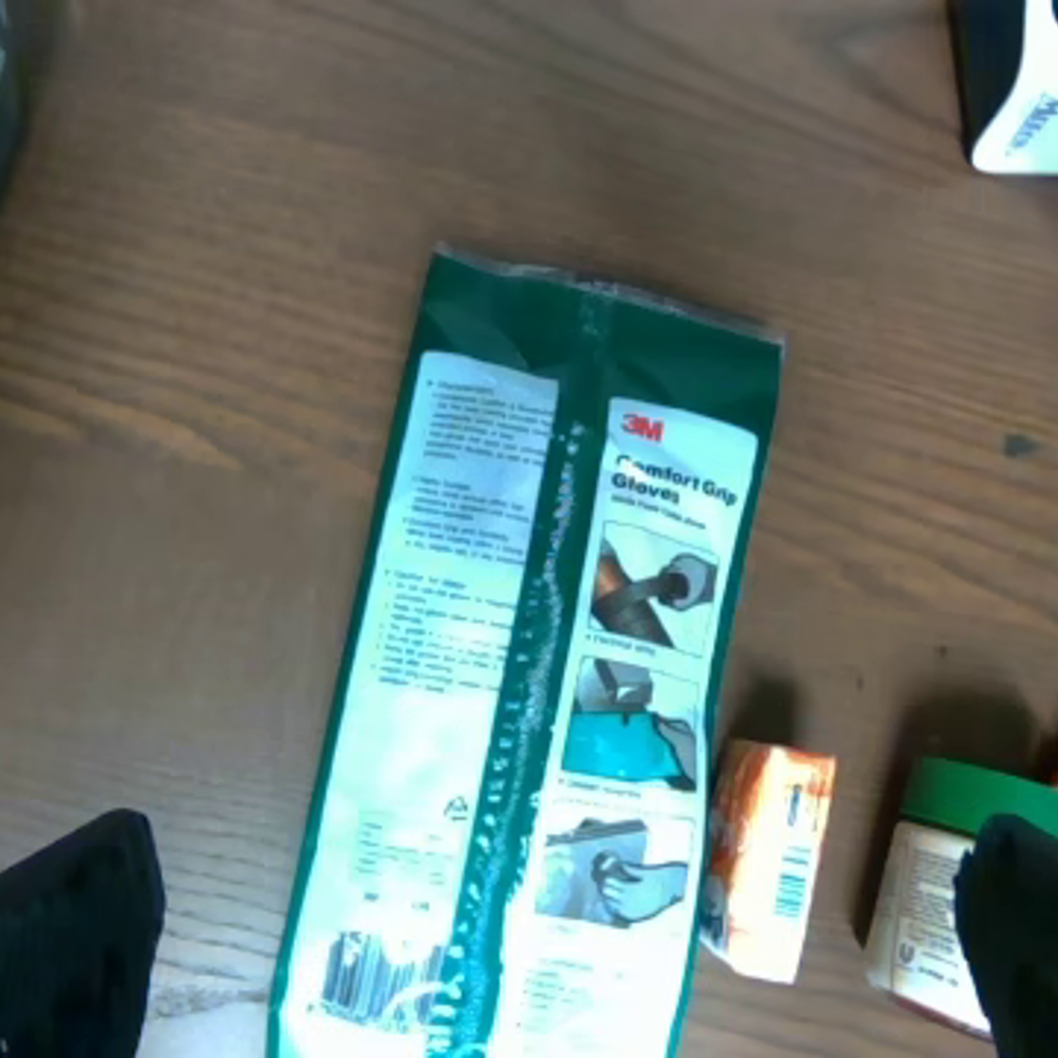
Going by the picture, should the green-lidded jar be shifted right or left to make it less off-centre?
Options: left | right
Answer:
left
If the robot shifts sideways to the camera's right, does it go toward or away from the green-lidded jar?
Options: toward | away from
Answer:
toward
